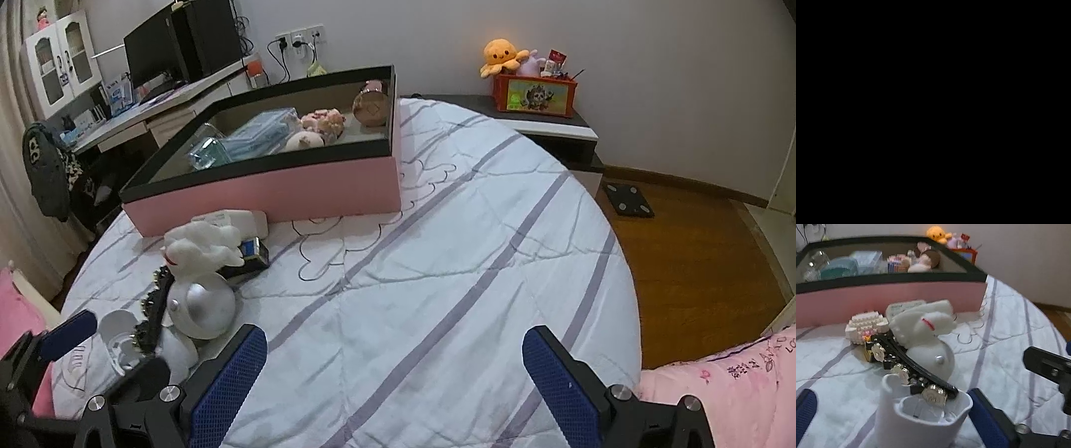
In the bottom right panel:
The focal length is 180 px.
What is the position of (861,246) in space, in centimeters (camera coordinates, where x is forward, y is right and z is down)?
(34.9, -14.9, -19.8)

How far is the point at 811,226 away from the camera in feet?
3.094

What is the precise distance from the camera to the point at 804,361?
0.483ft

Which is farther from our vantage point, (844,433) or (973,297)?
(973,297)

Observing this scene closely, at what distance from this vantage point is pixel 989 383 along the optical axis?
0.573ft

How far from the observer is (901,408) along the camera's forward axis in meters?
0.098

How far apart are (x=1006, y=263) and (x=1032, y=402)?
174.5 cm

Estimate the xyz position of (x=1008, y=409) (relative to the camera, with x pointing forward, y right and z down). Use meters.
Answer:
(0.153, 0.073, 0.066)

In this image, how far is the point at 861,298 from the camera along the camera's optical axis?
0.636 ft

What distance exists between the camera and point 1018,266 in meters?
1.654

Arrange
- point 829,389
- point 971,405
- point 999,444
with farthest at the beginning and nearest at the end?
point 829,389, point 971,405, point 999,444

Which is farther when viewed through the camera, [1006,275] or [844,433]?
[1006,275]

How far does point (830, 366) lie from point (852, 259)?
150mm

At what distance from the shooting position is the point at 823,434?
0.336ft

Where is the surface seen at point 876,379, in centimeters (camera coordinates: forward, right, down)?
(15.2, -4.9, 3.9)

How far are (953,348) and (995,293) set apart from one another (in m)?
0.188

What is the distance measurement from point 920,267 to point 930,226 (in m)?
1.224

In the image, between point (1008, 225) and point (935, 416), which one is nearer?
point (935, 416)

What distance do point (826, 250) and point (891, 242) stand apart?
14.7 centimetres

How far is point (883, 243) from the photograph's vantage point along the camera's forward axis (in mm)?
365

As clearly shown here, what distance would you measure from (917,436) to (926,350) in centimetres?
6.7

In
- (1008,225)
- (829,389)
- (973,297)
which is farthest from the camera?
(1008,225)

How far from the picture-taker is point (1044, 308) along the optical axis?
83.82 inches
